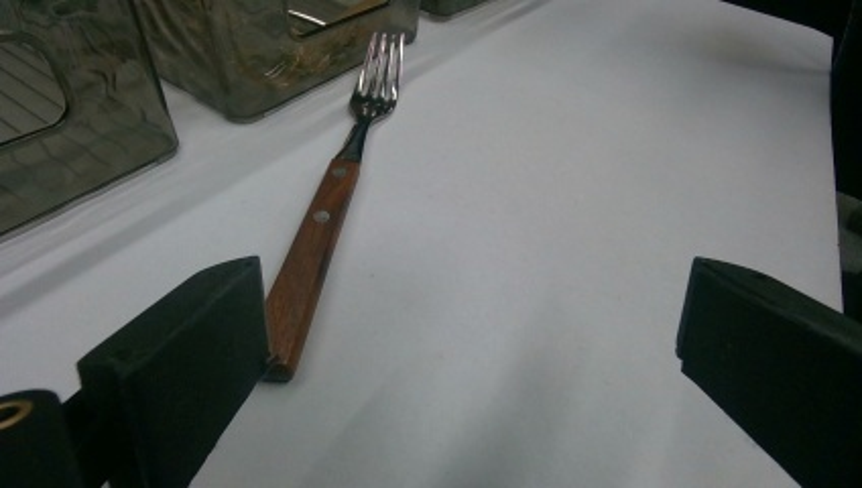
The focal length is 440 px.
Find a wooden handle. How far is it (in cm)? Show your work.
Pixel: (295, 293)
Edges: (285, 262), (323, 274)
Size in pixels = sqrt((323 - 285)^2 + (274 - 262)^2) = 40 px
Physical size: about 1.4 cm
Distance = focal length * physical size / size in pixels = 440 * 1.4 / 40 = 15.4 cm
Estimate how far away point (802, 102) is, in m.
0.323
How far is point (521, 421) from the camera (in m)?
0.137
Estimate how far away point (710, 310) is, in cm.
7.6
